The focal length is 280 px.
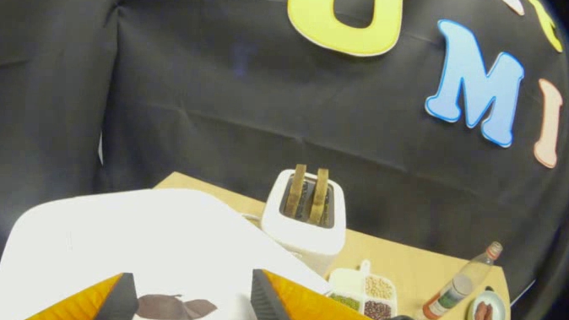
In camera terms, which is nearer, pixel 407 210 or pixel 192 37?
pixel 192 37

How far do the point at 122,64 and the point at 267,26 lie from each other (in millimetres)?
476

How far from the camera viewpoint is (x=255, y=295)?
140 mm

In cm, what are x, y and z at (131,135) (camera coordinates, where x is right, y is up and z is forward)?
(-49.9, 9.6, 77.8)

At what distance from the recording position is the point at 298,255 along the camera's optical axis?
38.7 cm

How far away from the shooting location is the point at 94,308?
8.0 centimetres

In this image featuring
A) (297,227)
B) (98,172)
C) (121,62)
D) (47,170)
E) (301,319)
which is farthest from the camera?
(98,172)

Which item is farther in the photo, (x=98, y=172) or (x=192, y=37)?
(x=98, y=172)

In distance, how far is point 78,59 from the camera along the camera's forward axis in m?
0.548

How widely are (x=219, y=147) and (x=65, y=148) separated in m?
0.484

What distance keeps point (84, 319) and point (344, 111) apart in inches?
27.86

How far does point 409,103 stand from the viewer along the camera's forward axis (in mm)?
672

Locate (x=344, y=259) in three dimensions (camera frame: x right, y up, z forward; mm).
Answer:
(160, -259, 594)

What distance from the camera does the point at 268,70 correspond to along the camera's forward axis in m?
0.678

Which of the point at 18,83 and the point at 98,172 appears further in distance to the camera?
the point at 98,172

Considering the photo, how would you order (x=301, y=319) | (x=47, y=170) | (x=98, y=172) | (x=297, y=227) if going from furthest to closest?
(x=98, y=172) > (x=47, y=170) > (x=297, y=227) > (x=301, y=319)

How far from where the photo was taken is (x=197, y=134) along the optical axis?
75.7 cm

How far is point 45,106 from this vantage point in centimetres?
50.0

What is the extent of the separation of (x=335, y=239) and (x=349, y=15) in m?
0.610

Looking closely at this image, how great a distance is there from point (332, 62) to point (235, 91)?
277 millimetres

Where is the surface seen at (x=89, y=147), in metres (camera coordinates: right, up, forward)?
(-0.612, 0.050, 0.692)

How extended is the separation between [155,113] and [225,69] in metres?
0.273

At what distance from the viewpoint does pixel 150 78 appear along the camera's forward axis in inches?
27.78
